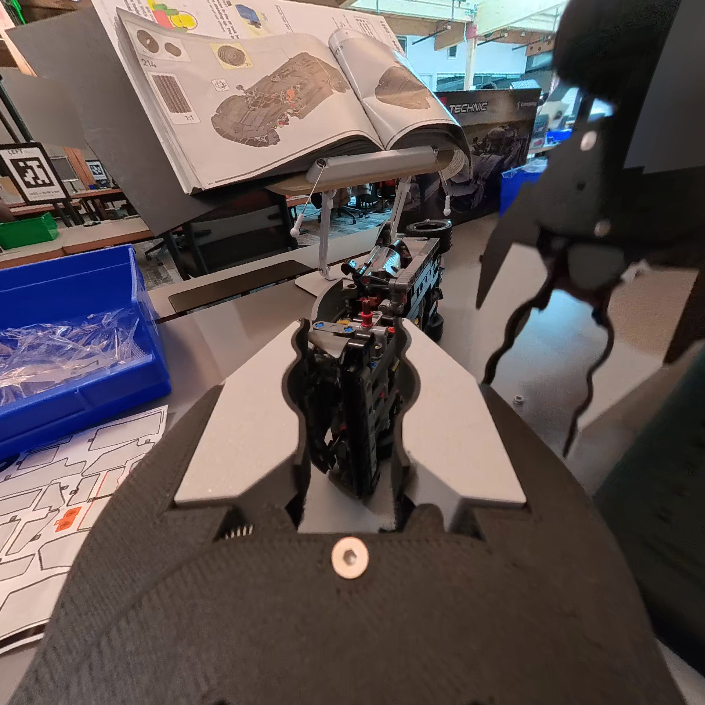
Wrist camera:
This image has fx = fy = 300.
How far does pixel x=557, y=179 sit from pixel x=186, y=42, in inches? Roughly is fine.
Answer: ~17 inches
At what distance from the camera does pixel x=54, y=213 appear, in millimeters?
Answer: ~2413 millimeters
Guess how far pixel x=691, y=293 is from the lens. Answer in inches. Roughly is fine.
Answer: ~5 inches
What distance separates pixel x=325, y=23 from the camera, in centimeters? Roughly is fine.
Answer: ~45 centimeters
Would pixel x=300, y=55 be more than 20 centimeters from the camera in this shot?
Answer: Yes
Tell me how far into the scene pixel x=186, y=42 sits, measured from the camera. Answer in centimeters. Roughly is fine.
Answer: ~34 centimeters
